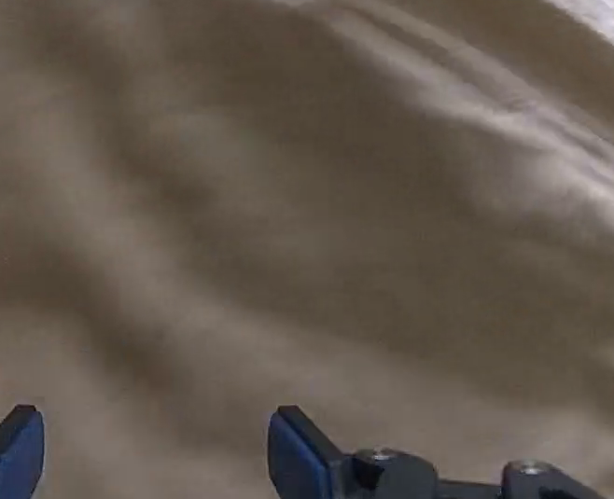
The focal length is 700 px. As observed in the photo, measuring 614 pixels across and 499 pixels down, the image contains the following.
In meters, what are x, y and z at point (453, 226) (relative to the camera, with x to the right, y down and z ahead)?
(0.058, -0.009, 0.269)

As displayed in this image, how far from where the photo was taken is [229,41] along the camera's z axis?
0.872 feet

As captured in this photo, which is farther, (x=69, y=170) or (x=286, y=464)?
(x=69, y=170)

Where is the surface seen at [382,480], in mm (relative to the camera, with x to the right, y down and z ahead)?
(12, 33, 96)

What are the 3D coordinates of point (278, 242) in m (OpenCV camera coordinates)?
(-0.010, -0.002, 0.241)

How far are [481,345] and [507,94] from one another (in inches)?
4.89

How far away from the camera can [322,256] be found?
0.246 meters

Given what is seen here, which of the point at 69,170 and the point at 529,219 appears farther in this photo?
the point at 529,219

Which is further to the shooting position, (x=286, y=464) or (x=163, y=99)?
(x=163, y=99)

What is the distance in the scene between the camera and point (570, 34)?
34.3cm

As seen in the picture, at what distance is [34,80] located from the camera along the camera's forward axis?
233mm

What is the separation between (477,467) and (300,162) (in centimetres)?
12.8

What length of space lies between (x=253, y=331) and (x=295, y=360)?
0.055ft

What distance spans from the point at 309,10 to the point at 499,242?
0.406 feet

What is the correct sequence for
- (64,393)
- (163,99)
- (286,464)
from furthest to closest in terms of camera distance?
1. (163,99)
2. (64,393)
3. (286,464)

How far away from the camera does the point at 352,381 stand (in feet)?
0.758

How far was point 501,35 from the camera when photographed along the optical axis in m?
0.330

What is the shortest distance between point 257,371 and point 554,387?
4.84 inches

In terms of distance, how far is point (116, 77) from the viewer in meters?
0.244

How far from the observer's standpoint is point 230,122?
0.253 metres

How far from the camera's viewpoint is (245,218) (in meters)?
0.240

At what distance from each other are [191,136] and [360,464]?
6.51 inches

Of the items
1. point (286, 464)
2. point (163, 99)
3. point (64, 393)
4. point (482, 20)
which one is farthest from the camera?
point (482, 20)
